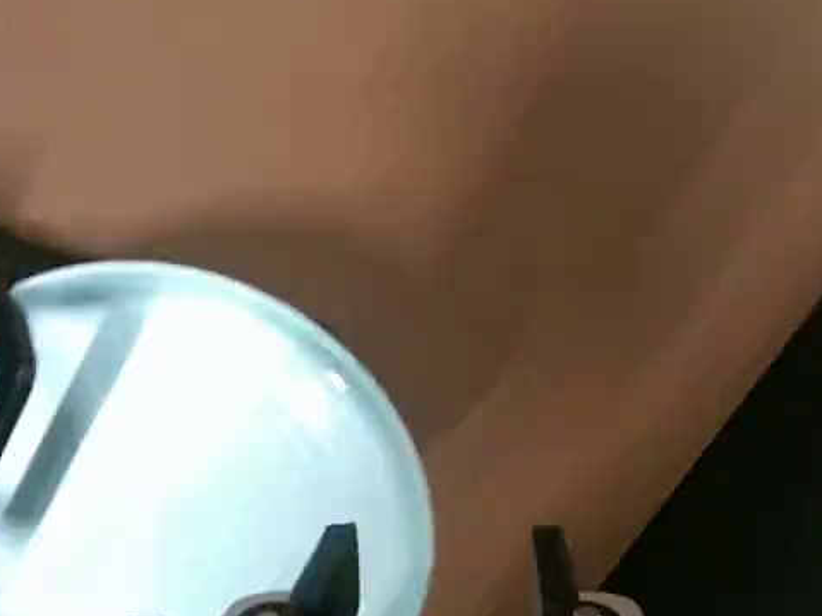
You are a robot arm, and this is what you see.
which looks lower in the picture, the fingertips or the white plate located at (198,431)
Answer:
the fingertips
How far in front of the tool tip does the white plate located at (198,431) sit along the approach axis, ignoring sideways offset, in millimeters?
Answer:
roughly 60 millimeters
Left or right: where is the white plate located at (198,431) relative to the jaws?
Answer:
left
